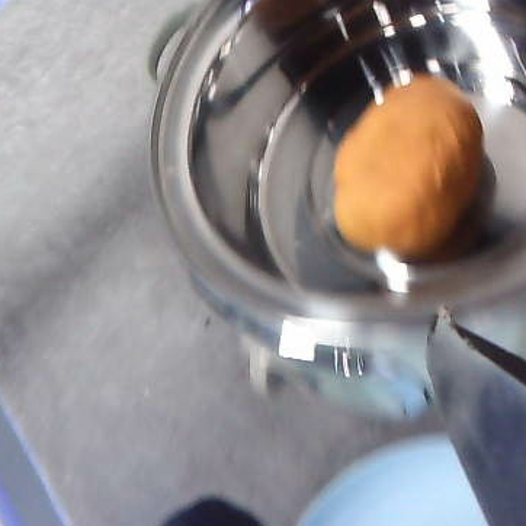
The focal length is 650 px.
How far from the tips of my gripper is the light-blue plate at pixel (401,502) (millimetres)?
244 mm.
